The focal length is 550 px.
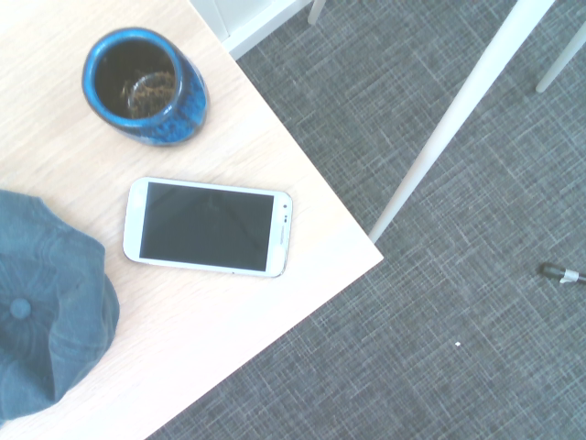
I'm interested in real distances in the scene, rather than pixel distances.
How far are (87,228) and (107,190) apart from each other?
0.111 feet

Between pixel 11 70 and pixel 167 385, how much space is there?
277 mm

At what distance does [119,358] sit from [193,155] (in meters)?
0.168

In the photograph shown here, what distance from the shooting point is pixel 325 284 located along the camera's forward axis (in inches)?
16.88

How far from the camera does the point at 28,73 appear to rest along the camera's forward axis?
444 millimetres

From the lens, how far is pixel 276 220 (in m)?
0.426

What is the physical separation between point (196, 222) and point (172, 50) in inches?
5.04

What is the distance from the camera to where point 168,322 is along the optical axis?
1.420 feet

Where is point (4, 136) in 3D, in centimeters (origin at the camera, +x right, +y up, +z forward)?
(-22.8, 6.2, 44.1)

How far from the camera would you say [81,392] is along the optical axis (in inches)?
17.07

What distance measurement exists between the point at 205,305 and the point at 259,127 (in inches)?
5.70

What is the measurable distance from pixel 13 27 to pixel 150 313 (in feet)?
0.833

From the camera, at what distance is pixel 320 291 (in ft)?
1.407

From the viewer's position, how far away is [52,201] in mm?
438

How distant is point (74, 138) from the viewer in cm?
43.8

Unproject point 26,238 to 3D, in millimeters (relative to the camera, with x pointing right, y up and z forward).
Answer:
(-190, -17, 398)

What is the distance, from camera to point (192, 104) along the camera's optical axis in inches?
15.26

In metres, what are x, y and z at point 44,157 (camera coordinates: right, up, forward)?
(-0.196, 0.045, 0.439)
